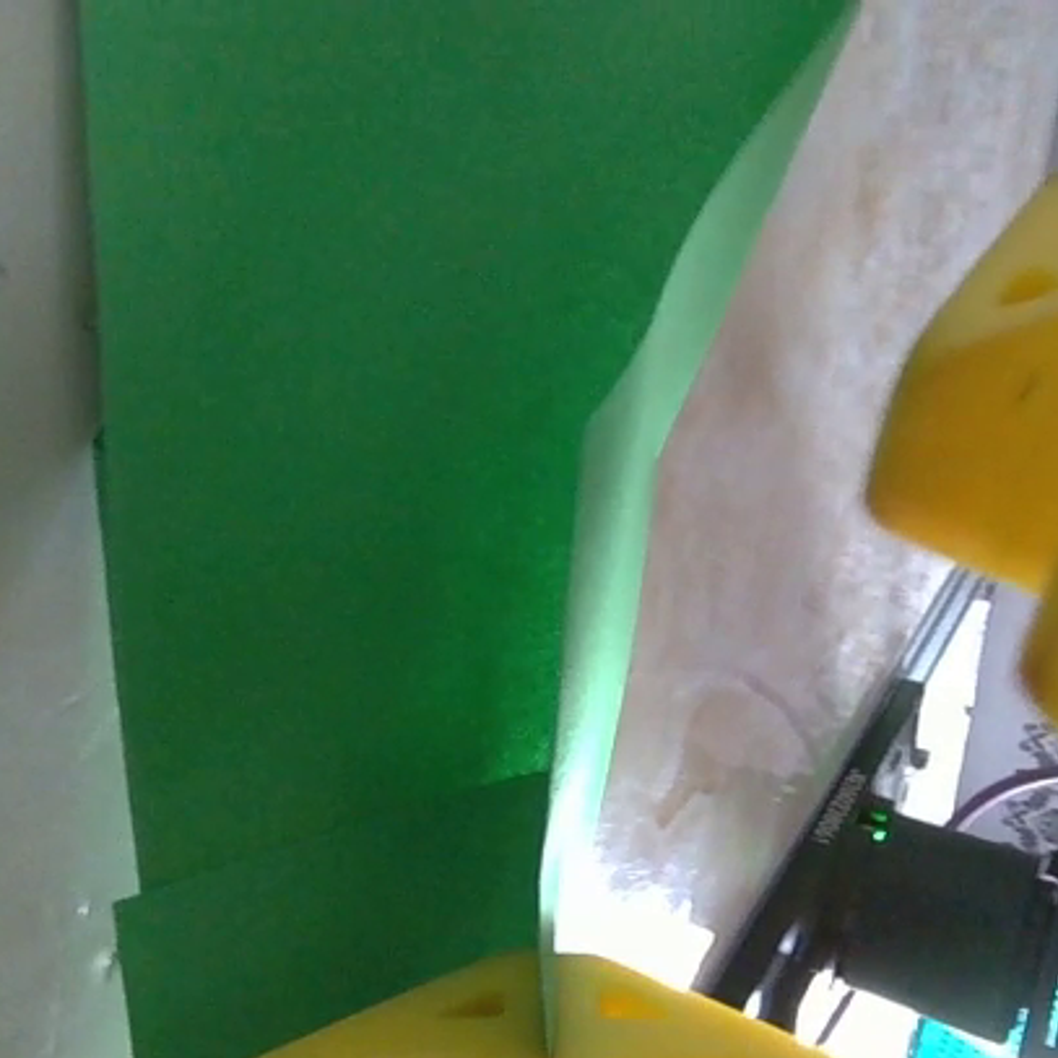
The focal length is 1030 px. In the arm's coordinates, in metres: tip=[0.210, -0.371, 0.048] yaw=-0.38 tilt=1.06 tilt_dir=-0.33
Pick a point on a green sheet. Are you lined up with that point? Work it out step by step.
Green sheet: pixel (393, 227)
Where the gripper would land if it went straight down: (431, 955)
Gap right in the image ≈ 0.012 m, ignoring height (the point only appears left of the landing spot because of the viewpoint)
Gap up in the image ≈ 0.066 m
Image right, in the arm's axes = (cos(yaw), sin(yaw)) = (cos(-0.38), sin(-0.38)) = (0.929, -0.371)
Image up, in the arm's axes = (-sin(yaw), cos(yaw)) = (0.371, 0.929)
Move = gap right × image right + gap up × image up = 0.012 × (0.929, -0.371) + 0.066 × (0.371, 0.929) = (0.036, 0.057) m
Target = tip + move = (0.210, -0.371) + (0.036, 0.057) = (0.246, -0.314) m
Distance to move = √(0.036² + 0.057²) = 0.067 m
Lined up (within 0.02 m)? 0.067 ≥ 0.02, so no
